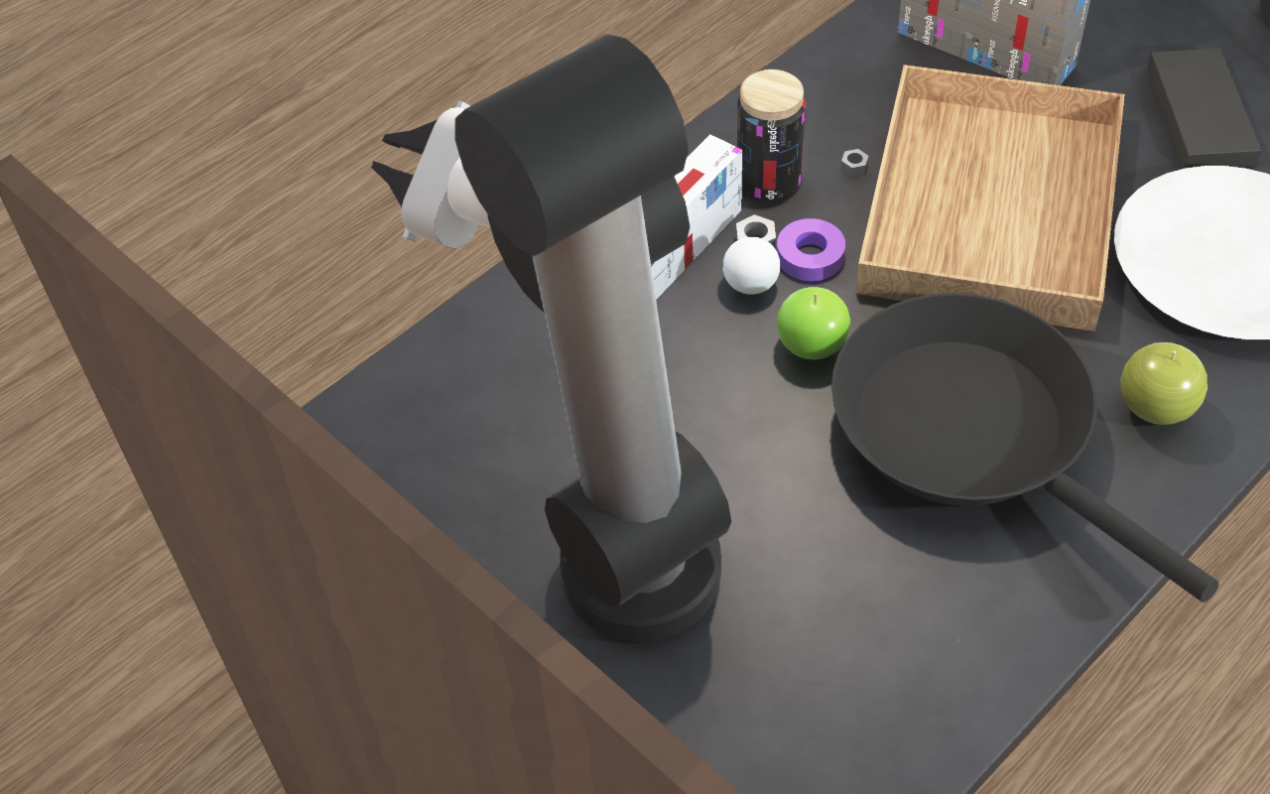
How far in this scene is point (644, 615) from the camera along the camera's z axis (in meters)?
1.39

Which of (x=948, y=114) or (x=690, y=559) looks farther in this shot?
(x=948, y=114)

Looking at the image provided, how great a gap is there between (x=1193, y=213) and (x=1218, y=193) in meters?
0.04

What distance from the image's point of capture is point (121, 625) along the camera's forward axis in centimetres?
227.4

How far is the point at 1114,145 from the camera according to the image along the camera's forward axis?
5.589 feet

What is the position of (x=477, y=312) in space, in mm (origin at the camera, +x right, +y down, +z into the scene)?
(-157, -85, 1652)

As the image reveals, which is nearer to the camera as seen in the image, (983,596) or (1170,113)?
(983,596)

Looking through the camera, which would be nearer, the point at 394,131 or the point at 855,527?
the point at 855,527

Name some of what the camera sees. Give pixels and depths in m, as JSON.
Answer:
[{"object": "box", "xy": [1203, 108], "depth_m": 1.759}, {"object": "tray", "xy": [995, 195], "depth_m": 1.720}]

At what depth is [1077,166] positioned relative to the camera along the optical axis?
1741 mm

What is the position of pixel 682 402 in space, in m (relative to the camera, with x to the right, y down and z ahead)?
(0.045, 0.005, 1.571)

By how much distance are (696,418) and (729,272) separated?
0.525ft

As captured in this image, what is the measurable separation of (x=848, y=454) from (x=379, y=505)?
0.64 m

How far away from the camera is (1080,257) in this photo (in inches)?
65.41

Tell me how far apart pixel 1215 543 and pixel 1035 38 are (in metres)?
0.87

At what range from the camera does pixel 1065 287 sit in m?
1.64

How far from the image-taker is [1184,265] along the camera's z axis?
1.65 meters

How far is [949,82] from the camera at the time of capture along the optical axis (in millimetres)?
1787
